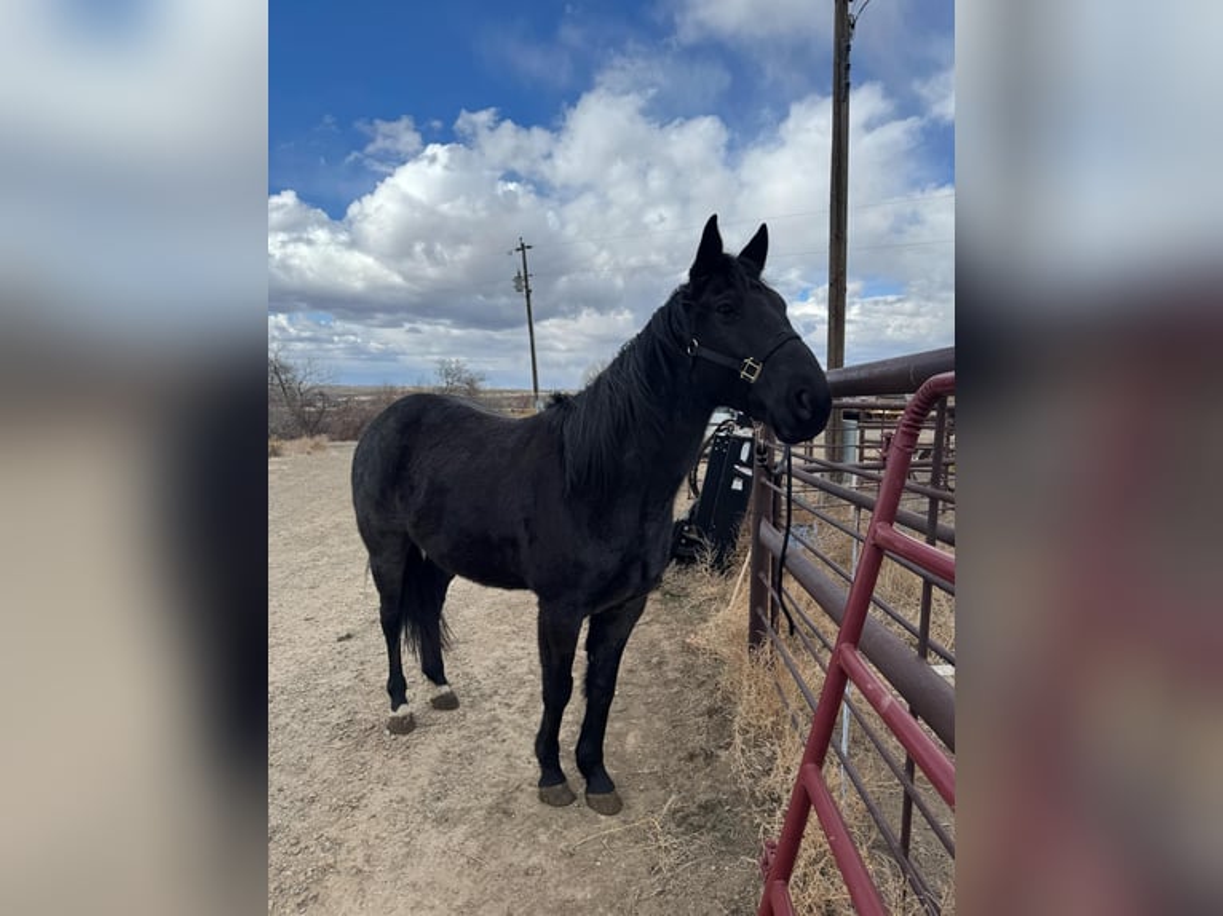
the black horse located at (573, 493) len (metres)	2.20
